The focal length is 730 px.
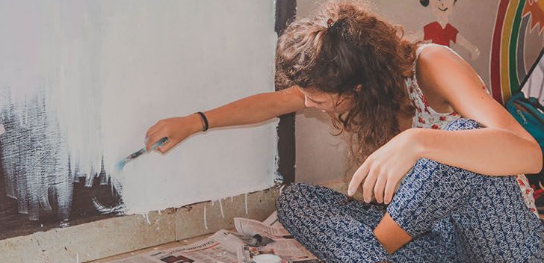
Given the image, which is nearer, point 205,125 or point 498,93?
point 205,125

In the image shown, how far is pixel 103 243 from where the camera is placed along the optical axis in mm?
2415

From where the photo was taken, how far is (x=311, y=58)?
1746 mm

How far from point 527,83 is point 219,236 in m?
2.45

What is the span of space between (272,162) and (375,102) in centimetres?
119

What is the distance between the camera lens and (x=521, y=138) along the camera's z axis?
164cm

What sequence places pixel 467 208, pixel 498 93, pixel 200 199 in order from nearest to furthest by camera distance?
pixel 467 208
pixel 200 199
pixel 498 93

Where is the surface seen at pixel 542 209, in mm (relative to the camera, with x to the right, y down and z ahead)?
(1132, 330, 3149)

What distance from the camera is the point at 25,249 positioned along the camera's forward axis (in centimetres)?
222

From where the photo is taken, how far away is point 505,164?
5.32 feet

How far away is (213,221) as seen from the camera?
275 cm

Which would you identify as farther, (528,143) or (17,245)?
(17,245)

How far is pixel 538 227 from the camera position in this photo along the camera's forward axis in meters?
1.86

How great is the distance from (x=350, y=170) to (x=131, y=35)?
3.63ft

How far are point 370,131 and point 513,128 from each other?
36 centimetres

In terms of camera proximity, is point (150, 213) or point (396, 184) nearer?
point (396, 184)

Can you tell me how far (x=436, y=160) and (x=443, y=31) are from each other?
7.17ft

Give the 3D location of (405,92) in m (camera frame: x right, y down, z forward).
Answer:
(0.33, -0.10, 1.87)

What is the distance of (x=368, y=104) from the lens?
71.6 inches

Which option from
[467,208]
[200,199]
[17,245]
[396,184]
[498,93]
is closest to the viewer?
[396,184]

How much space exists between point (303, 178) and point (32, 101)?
123 centimetres

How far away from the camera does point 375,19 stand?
1.82 m

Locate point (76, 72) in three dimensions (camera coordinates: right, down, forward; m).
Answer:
(-0.61, -0.19, 2.29)
